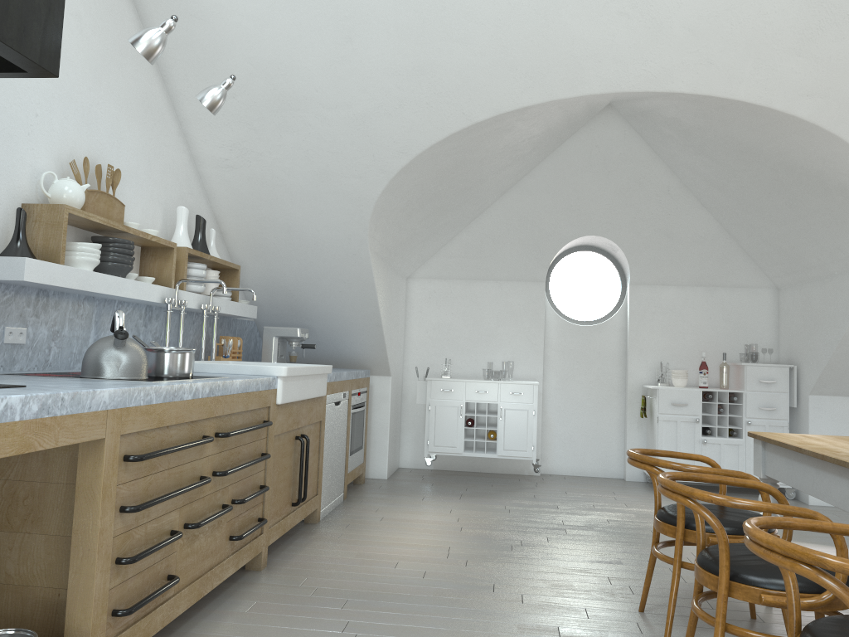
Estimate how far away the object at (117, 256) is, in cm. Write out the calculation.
Opposite edges: (100, 256), (134, 259)
Actual size ≈ 17.6 cm
Size in the image = √((134 - 100)² + (259 - 256)²) = 34 px
Focal length ≈ 730 px
Depth = focal length · actual size / size in the image = 730 · 17.6 / 34 = 377.9 cm
